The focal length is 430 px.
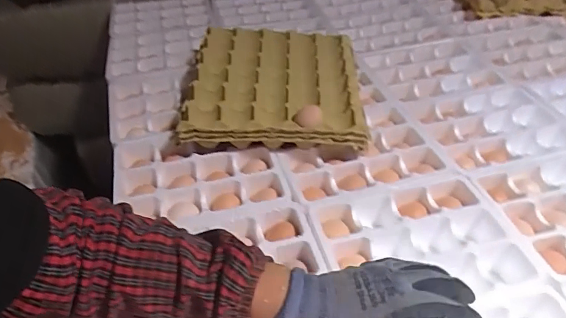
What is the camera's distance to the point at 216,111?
0.669 meters

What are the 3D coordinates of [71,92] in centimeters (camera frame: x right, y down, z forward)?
(-72.3, -22.8, 145.5)

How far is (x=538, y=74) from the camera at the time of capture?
0.918 m

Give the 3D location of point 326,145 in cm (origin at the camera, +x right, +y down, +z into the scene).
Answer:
(6.8, -2.1, 66.9)

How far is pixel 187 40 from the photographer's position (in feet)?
3.353

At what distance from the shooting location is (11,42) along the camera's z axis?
5.034 ft

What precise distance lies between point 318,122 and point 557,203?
36.8cm

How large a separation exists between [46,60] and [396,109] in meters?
1.245

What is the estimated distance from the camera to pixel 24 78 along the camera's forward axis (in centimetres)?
152.6

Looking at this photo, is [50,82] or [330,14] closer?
[330,14]

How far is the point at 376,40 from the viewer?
3.519 ft

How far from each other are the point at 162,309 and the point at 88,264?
0.244ft

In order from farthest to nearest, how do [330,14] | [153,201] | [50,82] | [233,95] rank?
[50,82] → [330,14] → [233,95] → [153,201]

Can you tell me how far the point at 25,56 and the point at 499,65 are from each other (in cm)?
151.5

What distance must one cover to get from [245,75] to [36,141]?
3.776ft

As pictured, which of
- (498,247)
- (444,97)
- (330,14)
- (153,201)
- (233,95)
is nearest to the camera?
(498,247)

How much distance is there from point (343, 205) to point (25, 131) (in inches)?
56.03

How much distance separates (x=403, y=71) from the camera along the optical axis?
3.169 feet

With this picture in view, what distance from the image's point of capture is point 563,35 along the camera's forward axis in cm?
111.0

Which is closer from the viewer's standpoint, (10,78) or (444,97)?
(444,97)

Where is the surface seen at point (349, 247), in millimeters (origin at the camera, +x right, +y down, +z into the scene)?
(85, 114, 550)

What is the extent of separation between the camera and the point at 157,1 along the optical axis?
1253 mm

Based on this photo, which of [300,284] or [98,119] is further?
[98,119]
